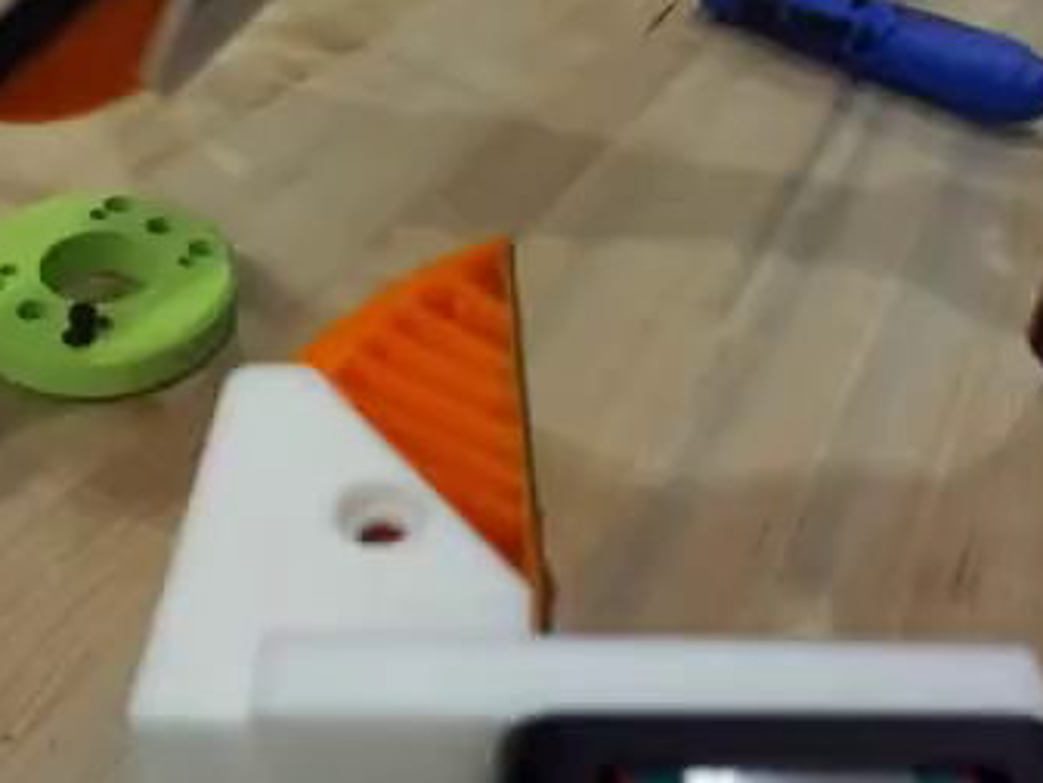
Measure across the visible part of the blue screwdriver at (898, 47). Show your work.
Physical span: about 4.2 cm
Opposite edges: (886, 84), (911, 11)
Apparent span = sqrt((911 - 886)^2 + (84 - 11)^2) = 77 px
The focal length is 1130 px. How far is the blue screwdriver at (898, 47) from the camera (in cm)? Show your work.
Depth = focal length * physical span / apparent span = 1130 * 4.2 / 77 = 61.6 cm
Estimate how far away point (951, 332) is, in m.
0.472
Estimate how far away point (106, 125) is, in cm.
47.7
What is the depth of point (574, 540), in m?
0.352
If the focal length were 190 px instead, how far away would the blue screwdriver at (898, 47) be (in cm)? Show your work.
Depth = focal length * physical span / apparent span = 190 * 4.2 / 77 = 10.4 cm
